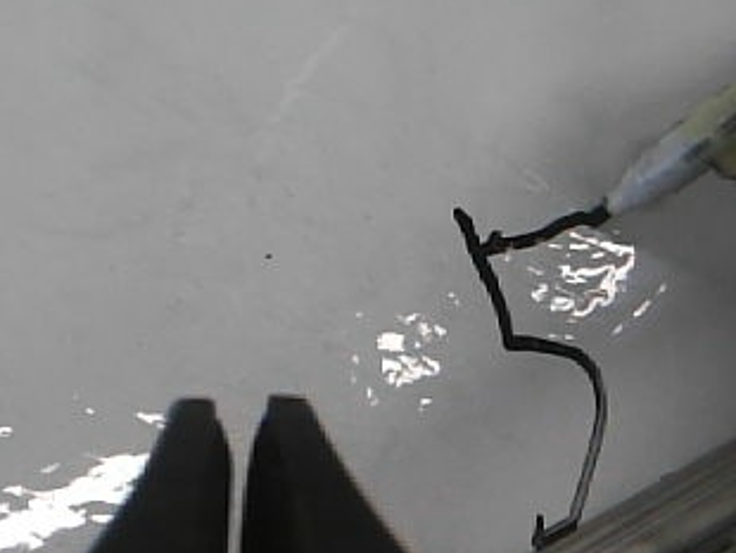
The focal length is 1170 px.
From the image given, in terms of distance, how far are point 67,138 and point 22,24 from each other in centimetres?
2.9

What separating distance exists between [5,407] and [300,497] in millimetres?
171

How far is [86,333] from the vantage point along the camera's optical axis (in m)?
0.259

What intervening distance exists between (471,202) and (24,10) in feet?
0.427

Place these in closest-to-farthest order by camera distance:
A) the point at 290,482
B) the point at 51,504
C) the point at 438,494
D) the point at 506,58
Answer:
1. the point at 290,482
2. the point at 51,504
3. the point at 438,494
4. the point at 506,58

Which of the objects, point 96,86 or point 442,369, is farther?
point 442,369

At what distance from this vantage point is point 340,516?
0.299ft

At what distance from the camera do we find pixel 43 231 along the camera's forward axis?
0.843 ft

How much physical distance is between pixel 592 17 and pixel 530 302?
0.092 metres

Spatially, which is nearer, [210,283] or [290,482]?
[290,482]

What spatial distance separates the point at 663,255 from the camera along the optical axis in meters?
0.358

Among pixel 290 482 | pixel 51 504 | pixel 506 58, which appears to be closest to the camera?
pixel 290 482

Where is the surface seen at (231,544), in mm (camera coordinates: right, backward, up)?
(-24, -211, -47)

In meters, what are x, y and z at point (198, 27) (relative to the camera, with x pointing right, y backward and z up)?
(-0.042, -0.284, 0.062)

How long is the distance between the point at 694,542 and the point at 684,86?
0.134m

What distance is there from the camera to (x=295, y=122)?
296 mm

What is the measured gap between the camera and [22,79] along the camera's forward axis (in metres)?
0.259

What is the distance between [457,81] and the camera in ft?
1.069

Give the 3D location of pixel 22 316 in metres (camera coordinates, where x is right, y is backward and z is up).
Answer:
(-0.075, -0.252, -0.009)

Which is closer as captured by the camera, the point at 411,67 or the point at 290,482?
the point at 290,482

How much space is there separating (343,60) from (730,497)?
0.168 m

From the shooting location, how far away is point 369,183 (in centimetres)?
30.5

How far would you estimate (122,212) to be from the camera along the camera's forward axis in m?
0.268
